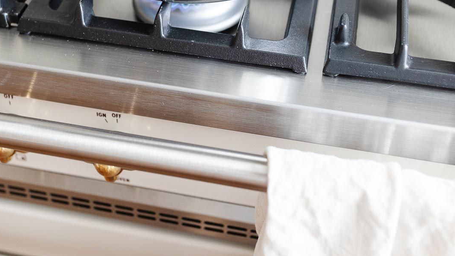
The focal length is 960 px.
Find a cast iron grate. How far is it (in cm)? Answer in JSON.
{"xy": [162, 25], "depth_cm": 87.1}
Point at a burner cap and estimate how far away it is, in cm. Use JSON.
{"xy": [194, 13], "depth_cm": 91.3}
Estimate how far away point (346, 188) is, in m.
0.787
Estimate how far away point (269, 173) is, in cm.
78.7
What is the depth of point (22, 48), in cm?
87.9
